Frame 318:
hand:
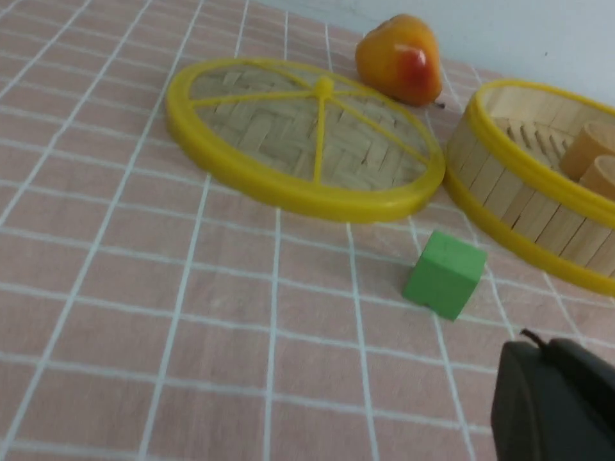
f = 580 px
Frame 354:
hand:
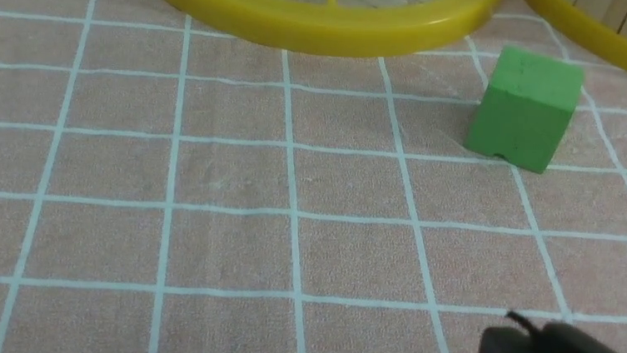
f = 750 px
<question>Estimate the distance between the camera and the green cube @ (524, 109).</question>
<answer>The depth is 31.7 centimeters.</answer>
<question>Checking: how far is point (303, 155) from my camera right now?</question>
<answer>I'd say 31.6 centimeters.</answer>
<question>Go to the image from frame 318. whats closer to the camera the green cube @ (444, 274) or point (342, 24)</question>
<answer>The green cube @ (444, 274), I think.</answer>
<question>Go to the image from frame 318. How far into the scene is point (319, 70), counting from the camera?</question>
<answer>Its depth is about 50.0 centimeters.</answer>
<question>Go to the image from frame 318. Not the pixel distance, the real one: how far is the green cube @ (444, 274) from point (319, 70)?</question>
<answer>Looks like 24.7 centimeters.</answer>
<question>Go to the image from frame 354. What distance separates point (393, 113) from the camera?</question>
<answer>About 34.7 centimeters from the camera.</answer>
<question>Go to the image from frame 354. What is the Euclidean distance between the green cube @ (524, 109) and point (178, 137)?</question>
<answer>Roughly 14.2 centimeters in a straight line.</answer>
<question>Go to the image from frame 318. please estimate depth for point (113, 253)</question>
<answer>About 30.6 centimeters.</answer>
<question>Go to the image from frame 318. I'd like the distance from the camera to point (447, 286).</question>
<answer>About 33.0 centimeters.</answer>
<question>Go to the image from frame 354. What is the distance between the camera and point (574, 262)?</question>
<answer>It's about 29.8 centimeters away.</answer>
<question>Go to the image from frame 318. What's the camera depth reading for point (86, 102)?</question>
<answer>41.8 centimeters from the camera.</answer>
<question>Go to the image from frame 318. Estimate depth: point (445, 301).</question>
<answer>It's 33.5 centimeters away.</answer>
